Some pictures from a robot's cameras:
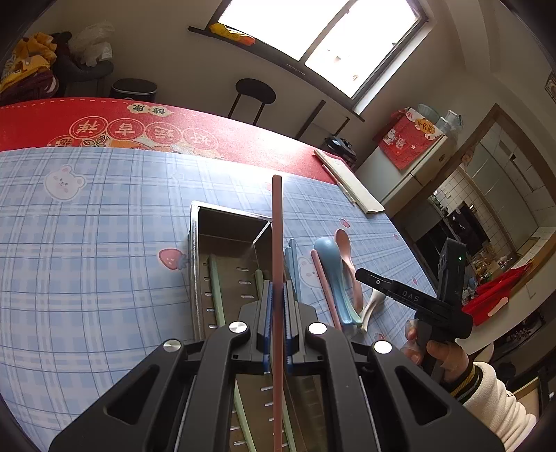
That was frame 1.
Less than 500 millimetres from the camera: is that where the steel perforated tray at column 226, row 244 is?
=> Yes.
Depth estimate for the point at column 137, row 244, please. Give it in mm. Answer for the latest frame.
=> 178
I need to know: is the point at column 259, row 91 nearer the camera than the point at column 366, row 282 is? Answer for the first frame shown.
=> No.
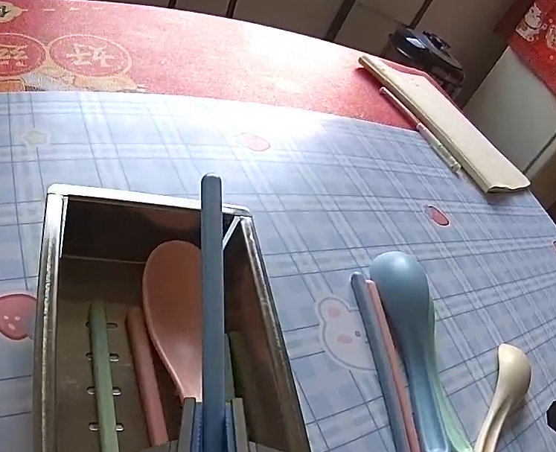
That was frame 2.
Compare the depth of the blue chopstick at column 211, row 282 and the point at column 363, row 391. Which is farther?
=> point at column 363, row 391
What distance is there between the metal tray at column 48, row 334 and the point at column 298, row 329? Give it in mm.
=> 139
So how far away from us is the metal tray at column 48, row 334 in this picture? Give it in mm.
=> 137
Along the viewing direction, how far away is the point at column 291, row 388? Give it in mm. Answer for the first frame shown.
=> 164
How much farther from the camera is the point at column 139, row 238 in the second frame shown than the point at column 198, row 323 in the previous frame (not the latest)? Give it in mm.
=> 81
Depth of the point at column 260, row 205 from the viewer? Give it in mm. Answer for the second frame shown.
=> 300
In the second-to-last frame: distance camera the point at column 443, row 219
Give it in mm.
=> 2750
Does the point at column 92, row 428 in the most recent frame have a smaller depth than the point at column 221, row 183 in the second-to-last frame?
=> Yes.
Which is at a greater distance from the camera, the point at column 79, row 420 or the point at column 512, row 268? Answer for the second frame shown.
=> point at column 512, row 268
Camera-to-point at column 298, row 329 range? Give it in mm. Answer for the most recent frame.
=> 242
